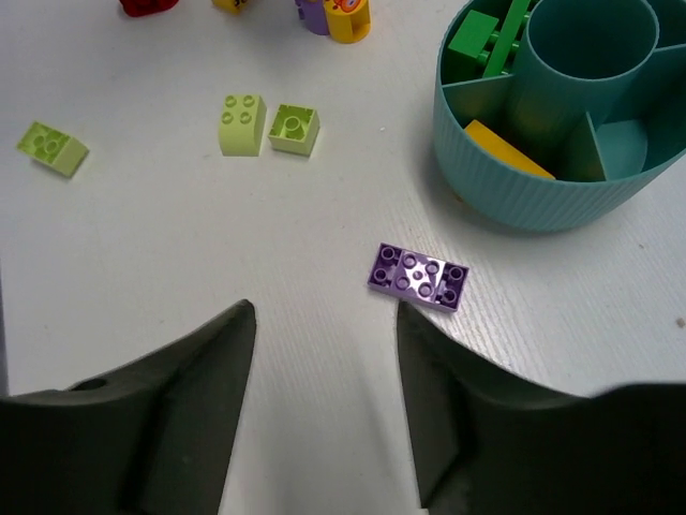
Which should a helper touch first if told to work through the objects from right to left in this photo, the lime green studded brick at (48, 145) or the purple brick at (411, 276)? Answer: the purple brick
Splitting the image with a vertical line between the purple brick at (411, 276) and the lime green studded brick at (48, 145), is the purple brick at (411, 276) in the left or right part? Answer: right
